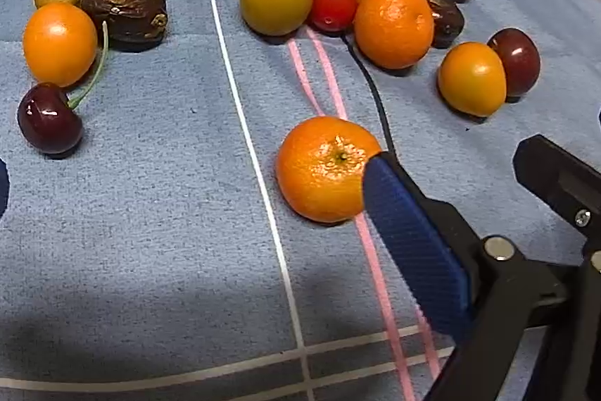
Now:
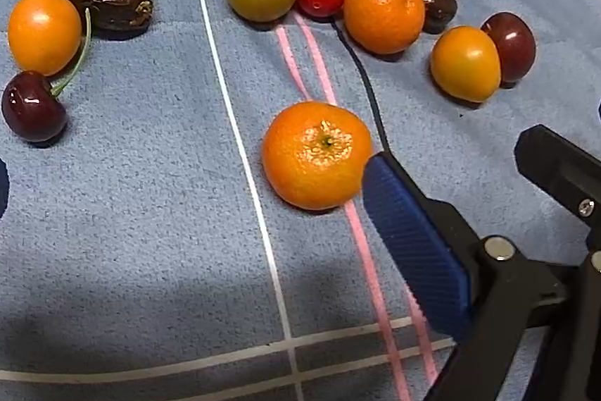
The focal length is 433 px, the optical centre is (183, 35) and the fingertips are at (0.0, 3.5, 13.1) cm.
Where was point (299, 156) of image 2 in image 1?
[313, 170]
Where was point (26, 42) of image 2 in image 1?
[42, 53]
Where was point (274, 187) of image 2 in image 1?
[288, 199]
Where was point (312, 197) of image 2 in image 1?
[324, 210]
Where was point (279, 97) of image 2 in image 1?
[292, 111]
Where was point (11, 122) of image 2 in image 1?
[27, 134]
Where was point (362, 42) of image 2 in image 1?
[372, 57]
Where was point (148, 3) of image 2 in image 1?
[163, 15]
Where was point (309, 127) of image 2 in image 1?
[324, 142]
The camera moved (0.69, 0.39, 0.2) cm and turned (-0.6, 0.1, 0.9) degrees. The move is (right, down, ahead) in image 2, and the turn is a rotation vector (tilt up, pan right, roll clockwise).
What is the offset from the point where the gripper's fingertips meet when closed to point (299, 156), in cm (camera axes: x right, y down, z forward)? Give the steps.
Match in image 1: (313, 170)
Lens distortion: too large to triangulate
Estimated depth ~ 14.5 cm
Right of the camera ~ 4.1 cm
Down from the camera ~ 4.2 cm
Offset = (right, down, depth) - fingertips = (4.1, 4.2, 14.5) - (0.0, 3.5, 13.1) = (4.1, 0.7, 1.4) cm
If I closed now, would that point be between the fingertips? maybe
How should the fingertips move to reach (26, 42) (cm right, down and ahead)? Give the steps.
Match in image 1: (42, 53)
Lens distortion: too large to triangulate
Estimated depth ~ 17.9 cm
Right of the camera ~ -6.8 cm
Down from the camera ~ 0.3 cm
Offset = (right, down, depth) - fingertips = (-6.8, 0.3, 17.9) - (0.0, 3.5, 13.1) = (-6.8, -3.2, 4.8) cm
If I closed now, would that point be between the fingertips? no
